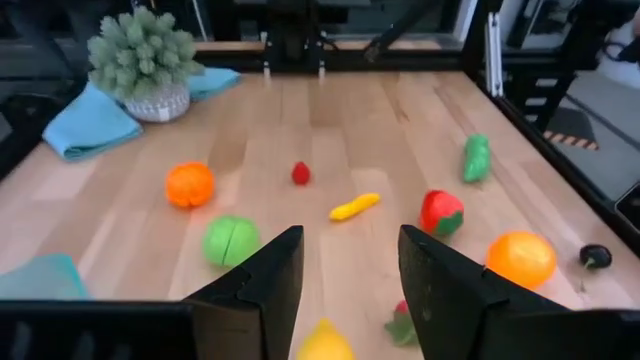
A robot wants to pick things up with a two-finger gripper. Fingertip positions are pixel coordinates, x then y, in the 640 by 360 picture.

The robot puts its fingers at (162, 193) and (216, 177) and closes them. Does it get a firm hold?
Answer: Yes

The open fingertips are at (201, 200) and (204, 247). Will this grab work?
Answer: No

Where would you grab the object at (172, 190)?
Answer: [[164, 196], [220, 187]]

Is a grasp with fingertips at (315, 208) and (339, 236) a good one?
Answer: No

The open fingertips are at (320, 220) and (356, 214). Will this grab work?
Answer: No

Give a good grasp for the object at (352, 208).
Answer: [[346, 200], [365, 219]]

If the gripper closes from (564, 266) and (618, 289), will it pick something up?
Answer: No

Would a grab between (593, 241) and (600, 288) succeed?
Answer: Yes

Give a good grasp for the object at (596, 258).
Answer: [[566, 250], [618, 271]]

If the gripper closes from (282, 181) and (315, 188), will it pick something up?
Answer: No

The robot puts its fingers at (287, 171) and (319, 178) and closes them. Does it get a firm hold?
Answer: Yes

